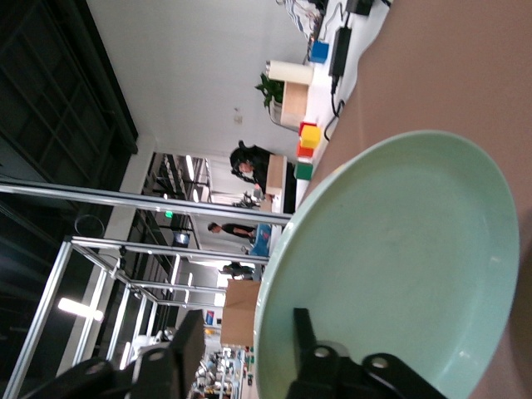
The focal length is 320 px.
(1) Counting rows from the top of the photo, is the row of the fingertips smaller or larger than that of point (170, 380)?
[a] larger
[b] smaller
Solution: [b]
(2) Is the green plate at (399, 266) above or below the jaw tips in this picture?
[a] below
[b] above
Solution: [b]
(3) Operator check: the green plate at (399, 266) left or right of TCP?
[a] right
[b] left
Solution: [a]
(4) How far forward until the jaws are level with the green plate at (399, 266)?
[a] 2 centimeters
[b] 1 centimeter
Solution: [a]
